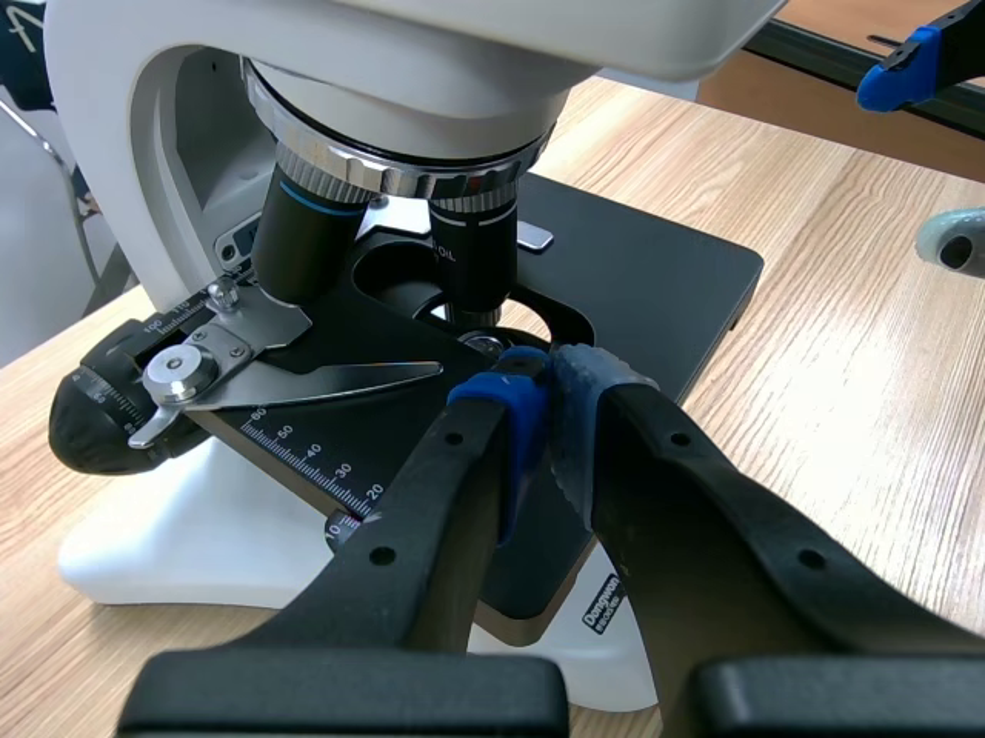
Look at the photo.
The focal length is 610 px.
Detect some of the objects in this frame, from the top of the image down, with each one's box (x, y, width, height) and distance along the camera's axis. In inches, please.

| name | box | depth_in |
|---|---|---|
| white microscope | [46, 0, 736, 710] | 5.4 |
| light grey plastic object | [549, 344, 108, 186] | 4.6 |

